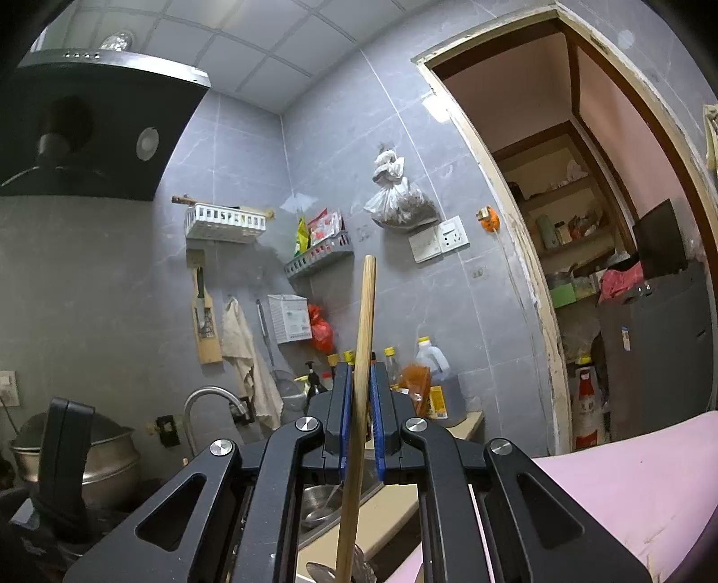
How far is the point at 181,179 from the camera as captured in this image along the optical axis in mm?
753

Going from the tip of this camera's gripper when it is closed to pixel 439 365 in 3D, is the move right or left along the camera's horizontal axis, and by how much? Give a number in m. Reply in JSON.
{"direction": "right", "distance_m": 0.217}

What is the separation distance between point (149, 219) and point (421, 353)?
89.7cm

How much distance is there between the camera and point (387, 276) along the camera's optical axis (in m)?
0.87

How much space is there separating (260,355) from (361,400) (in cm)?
74.5

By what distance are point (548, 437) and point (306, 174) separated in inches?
51.77

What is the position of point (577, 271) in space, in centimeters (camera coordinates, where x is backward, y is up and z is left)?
(-140.2, 18.5, -147.9)

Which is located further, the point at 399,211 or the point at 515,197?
the point at 515,197

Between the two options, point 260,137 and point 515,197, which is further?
point 515,197

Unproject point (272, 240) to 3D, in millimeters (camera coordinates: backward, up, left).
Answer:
(-1007, 226, 319)

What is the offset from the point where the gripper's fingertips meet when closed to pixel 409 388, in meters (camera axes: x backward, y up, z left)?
(-0.566, -0.198, -0.139)

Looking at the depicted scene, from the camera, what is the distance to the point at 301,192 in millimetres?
1127

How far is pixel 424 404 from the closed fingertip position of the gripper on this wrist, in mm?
613

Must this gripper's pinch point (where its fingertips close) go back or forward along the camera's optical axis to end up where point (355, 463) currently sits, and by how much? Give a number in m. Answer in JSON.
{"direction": "back", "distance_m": 0.027}

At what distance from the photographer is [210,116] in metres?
0.90

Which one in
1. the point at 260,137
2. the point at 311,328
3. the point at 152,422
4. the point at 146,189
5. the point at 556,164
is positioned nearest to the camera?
the point at 152,422

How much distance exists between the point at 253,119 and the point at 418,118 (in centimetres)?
84.9

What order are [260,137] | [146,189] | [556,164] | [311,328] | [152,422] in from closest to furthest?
[152,422] < [146,189] < [311,328] < [260,137] < [556,164]

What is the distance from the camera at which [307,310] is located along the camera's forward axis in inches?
37.05

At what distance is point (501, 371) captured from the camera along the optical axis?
2.138 ft

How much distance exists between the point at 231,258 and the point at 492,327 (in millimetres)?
824

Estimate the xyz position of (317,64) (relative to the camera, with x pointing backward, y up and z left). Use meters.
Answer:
(-0.989, 1.160, 0.188)

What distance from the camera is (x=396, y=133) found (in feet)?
2.72

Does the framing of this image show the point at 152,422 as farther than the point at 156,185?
No

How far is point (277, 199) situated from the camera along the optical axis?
3.556ft

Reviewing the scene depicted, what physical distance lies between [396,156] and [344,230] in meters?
0.32

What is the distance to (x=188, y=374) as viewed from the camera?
627 mm
